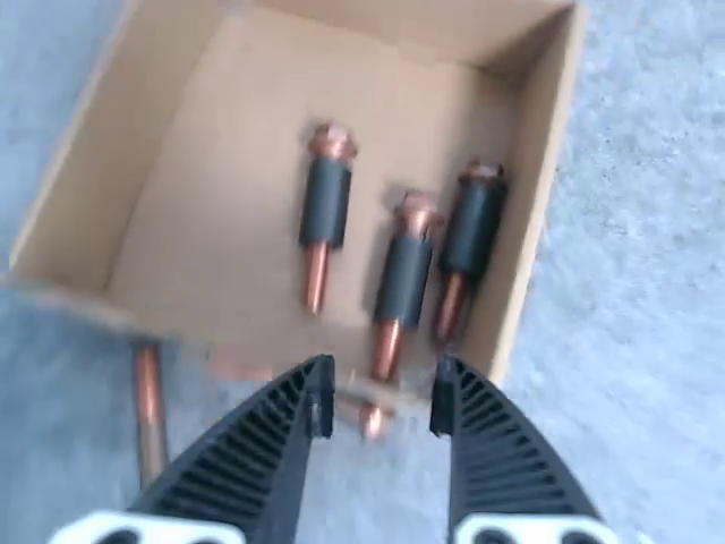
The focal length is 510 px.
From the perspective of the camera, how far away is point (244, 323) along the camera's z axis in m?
0.21

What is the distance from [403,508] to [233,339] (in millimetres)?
94

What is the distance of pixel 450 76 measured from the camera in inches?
9.22

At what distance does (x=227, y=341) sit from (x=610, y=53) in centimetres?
21.8

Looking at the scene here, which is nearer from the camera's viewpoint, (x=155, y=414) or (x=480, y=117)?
(x=155, y=414)

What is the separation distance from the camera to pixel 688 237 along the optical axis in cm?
22.7

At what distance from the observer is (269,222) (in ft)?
0.70

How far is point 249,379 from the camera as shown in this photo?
0.20m

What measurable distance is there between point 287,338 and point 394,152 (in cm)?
9.3

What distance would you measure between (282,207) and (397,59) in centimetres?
8.7

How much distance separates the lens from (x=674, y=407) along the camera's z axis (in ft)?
0.70

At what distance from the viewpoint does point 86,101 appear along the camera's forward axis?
0.539 ft

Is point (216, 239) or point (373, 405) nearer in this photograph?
point (373, 405)

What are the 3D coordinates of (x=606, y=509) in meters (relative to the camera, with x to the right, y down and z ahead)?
(0.092, 0.094, 0.203)

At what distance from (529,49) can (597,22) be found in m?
0.06

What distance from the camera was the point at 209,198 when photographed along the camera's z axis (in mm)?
214

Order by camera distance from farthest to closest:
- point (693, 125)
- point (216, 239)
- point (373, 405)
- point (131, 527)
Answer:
point (693, 125) > point (216, 239) > point (373, 405) > point (131, 527)

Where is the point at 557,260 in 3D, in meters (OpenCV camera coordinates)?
(0.079, -0.005, 0.221)

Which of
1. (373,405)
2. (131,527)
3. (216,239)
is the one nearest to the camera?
(131,527)

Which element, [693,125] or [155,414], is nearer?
[155,414]

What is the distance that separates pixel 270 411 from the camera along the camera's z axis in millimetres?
104

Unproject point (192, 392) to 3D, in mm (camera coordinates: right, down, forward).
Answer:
(-72, 47, 201)

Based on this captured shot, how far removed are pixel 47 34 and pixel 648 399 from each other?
305 mm
